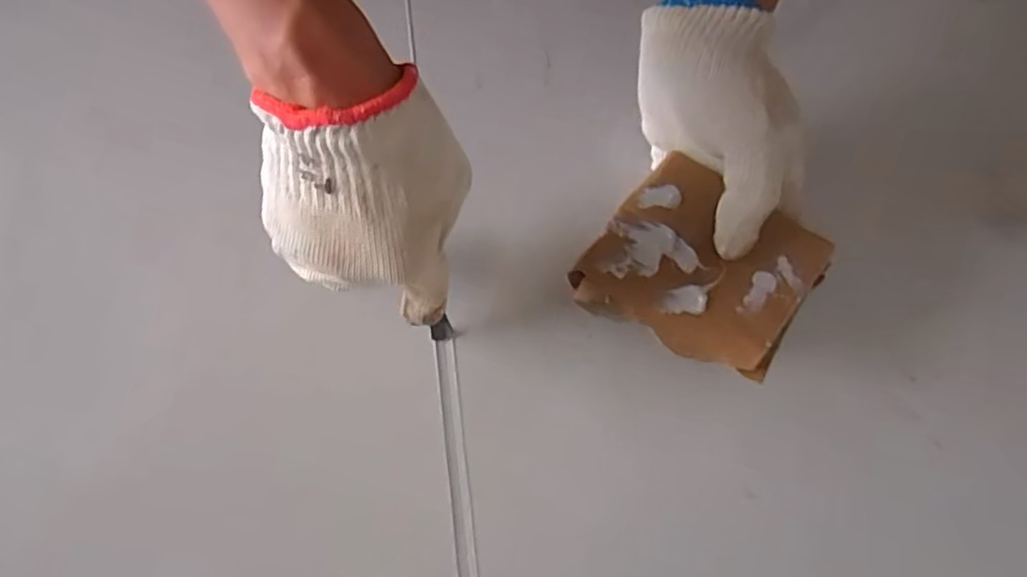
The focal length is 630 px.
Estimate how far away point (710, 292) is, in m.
0.350
